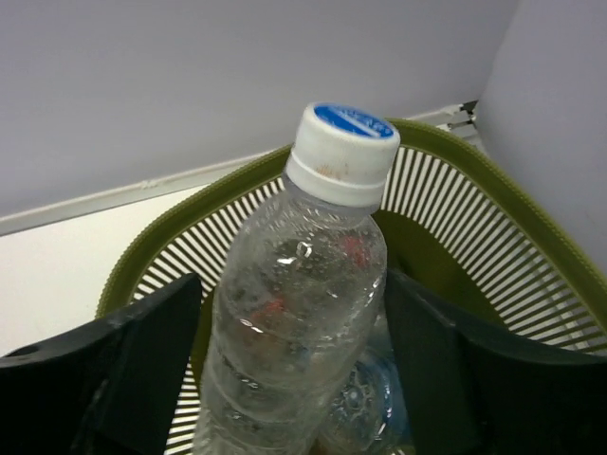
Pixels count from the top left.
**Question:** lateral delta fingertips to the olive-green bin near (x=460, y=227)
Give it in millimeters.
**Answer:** right 114

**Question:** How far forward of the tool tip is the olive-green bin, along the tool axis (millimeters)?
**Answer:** 88

